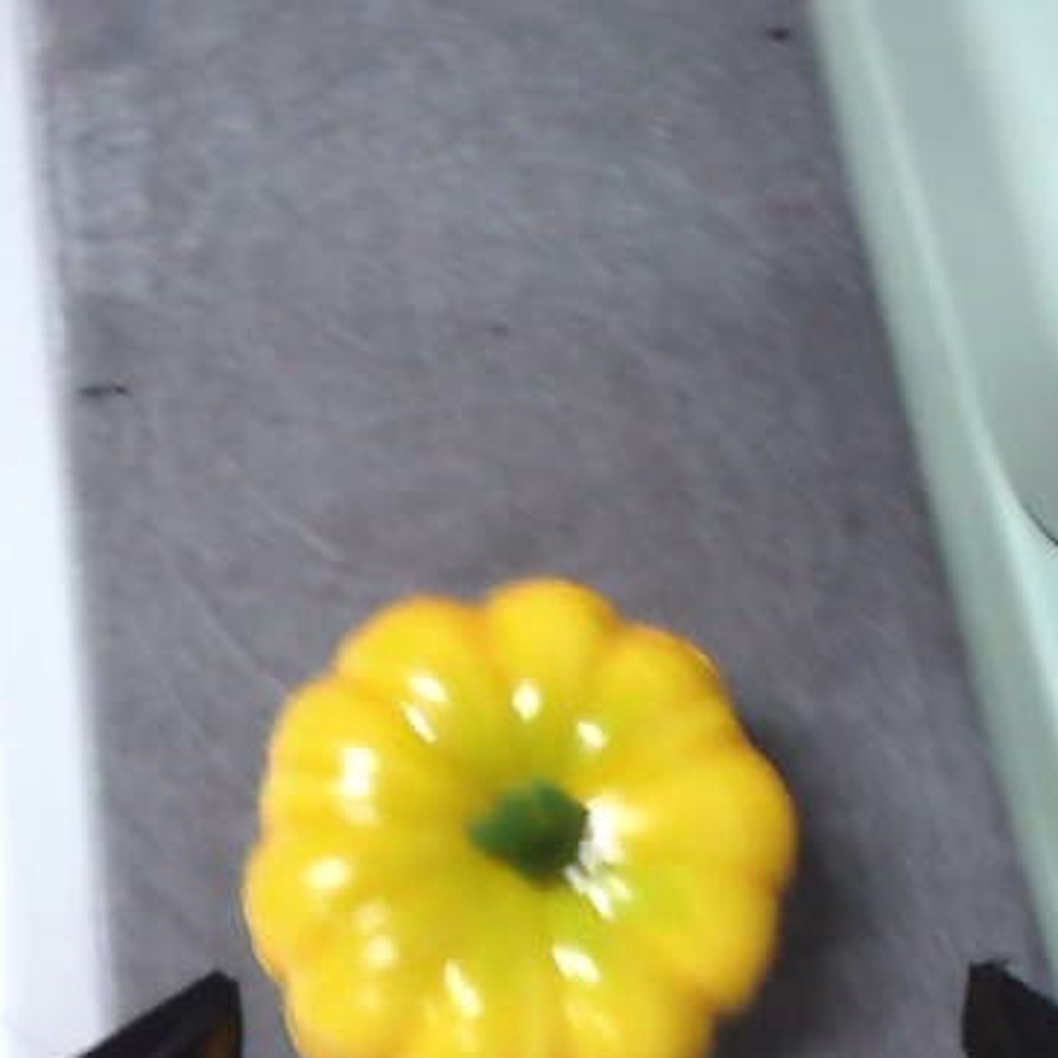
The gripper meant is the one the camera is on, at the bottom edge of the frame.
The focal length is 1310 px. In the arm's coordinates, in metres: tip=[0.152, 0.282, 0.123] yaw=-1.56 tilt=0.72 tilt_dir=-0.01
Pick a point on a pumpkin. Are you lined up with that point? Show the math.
Pumpkin: at (524, 849)
Spot straight below the gripper: (597, 1054)
Error right in the image ≈ -0.011 m
Error up in the image ≈ 0.025 m
Image right, in the arm's axes = (cos(yaw), sin(yaw)) = (cos(-1.56), sin(-1.56)) = (0.011, -1.000)
Image up, in the arm's axes = (-sin(yaw), cos(yaw)) = (1.000, 0.011)
Move = error right × image right + error up × image up = -0.011 × (0.011, -1.000) + 0.025 × (1.000, 0.011) = (0.025, 0.011) m
New position = tip + move = (0.152, 0.282) + (0.025, 0.011) = (0.177, 0.293) m
Length of the move = √(0.025² + 0.011²) = 0.027 m
Lined up (within 0.02 m)? 0.027 ≥ 0.02, so no
